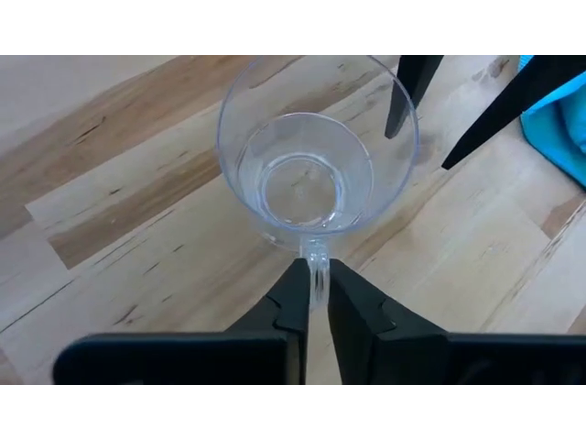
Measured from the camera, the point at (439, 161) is 225 mm away.
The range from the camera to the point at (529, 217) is 226 mm.
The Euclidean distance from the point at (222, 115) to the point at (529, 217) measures 241 mm.
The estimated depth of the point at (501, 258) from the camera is 211 mm.
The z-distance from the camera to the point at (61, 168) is 173 mm.
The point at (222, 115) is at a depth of 198 mm.
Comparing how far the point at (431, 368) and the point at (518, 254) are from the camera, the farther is the point at (518, 254).
